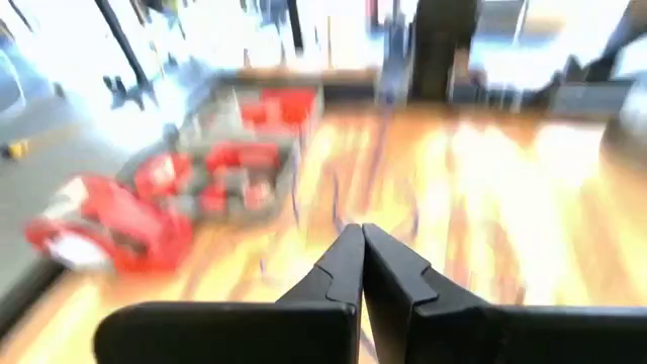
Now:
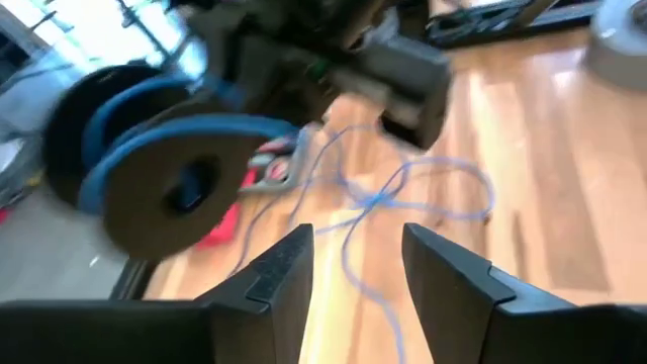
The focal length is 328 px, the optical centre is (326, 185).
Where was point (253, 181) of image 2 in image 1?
[221, 200]
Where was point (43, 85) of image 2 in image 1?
out of view
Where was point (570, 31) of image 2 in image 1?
[585, 112]
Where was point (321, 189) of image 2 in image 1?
[310, 225]
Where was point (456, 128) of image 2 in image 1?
[476, 182]
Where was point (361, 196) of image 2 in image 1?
hidden
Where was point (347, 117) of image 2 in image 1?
[347, 150]
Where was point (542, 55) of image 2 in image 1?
[561, 127]
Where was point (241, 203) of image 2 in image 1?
[197, 226]
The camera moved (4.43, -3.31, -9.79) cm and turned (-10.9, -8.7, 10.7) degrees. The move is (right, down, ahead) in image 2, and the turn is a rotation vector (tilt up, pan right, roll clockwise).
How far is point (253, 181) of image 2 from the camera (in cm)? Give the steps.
Match in image 1: (221, 200)
Lens distortion: small
With the camera's turn undone = (221, 200) rotated by (10.9, 8.7, -10.7) degrees = (272, 152)
Shift in y = 152 - 181 = -29 px
Pixels from centre = 152 - 185 = -33 px
Depth = (focal length * move down - pixels from centre * move ahead) / shift = (328 * (-3.31) - (-33) * (-9.79)) / (-29) = (-1085.68 - 323.07) / (-29) = -1408.75 / (-29) = 48.6 cm
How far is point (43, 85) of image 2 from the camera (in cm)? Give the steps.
Match in image 1: out of view, so can't triangulate
Depth by eye ~ 358.1 cm
